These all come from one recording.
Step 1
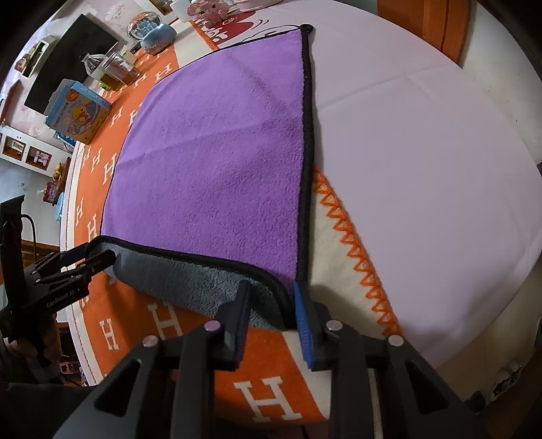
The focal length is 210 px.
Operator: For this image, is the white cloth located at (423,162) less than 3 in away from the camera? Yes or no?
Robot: No
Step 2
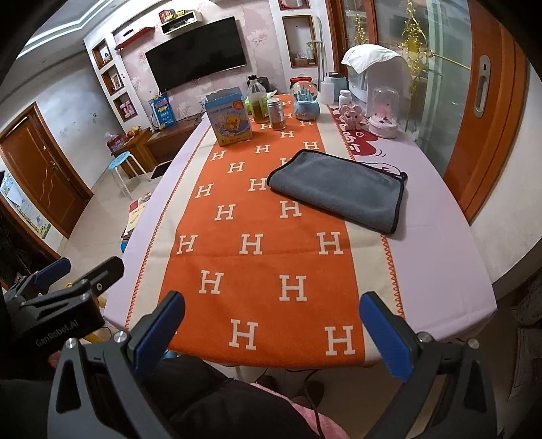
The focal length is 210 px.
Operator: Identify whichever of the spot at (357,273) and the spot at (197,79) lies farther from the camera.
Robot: Of the spot at (357,273) and the spot at (197,79), the one sitting further away is the spot at (197,79).
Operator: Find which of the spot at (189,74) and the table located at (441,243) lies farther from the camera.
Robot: Checking the spot at (189,74) against the table located at (441,243), the farther from the camera turns out to be the spot at (189,74).
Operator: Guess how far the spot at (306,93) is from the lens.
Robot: The spot at (306,93) sits 24.6 in from the camera.
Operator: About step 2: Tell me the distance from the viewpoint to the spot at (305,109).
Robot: The depth of the spot at (305,109) is 25.8 in.
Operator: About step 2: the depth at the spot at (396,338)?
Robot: The camera sees the spot at (396,338) at a depth of 2.8 in.
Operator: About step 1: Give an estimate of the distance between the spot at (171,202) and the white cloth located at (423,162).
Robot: The distance separating the spot at (171,202) and the white cloth located at (423,162) is roughly 8.6 in.
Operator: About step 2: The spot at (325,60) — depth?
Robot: The distance from the camera to the spot at (325,60) is 55.7 in.
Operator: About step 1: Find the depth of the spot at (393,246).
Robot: The camera is separated from the spot at (393,246) by 4.7 in.
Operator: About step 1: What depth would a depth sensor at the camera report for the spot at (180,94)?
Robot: Relative to the camera, the spot at (180,94) sits at a depth of 8.5 in.
